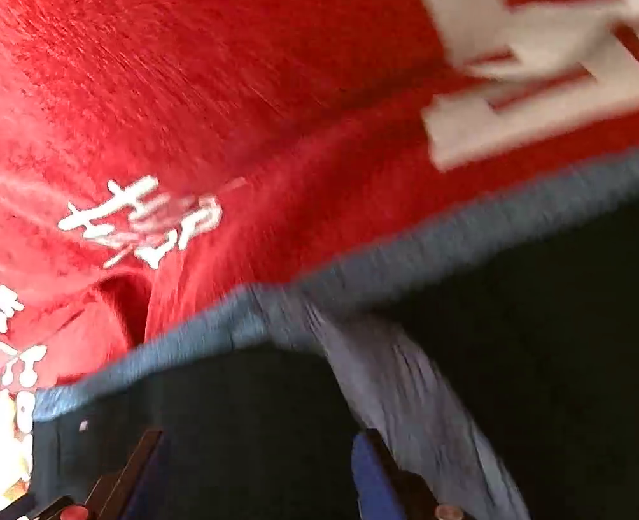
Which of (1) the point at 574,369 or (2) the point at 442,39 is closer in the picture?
(1) the point at 574,369

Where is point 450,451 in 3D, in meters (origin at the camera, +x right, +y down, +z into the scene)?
(0.059, 0.078, 0.146)

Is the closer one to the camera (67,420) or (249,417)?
(249,417)

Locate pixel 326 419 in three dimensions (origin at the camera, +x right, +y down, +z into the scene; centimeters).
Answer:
(0.5, 8.2, 19.0)

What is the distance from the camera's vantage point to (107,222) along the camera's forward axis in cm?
31.3

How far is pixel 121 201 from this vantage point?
11.16 inches

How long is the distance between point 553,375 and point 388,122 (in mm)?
169

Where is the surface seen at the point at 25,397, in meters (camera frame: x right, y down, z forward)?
(-0.488, 0.210, 0.486)

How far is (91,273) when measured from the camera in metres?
0.393

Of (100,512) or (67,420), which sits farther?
(67,420)

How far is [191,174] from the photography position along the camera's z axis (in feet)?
0.878

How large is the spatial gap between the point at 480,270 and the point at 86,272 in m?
0.402

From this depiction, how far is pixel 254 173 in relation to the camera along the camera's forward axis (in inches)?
11.81

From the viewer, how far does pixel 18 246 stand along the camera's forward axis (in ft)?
1.114

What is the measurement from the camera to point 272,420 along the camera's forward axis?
0.208m

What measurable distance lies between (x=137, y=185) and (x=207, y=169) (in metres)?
0.056

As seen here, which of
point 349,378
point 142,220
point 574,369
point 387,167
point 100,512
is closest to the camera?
point 100,512

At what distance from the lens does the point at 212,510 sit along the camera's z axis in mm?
210

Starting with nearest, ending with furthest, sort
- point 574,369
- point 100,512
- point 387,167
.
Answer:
point 100,512
point 574,369
point 387,167

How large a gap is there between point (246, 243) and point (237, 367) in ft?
0.281

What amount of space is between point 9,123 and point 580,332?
1.214 feet

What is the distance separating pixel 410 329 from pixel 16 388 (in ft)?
2.341

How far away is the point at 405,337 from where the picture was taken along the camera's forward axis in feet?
0.592
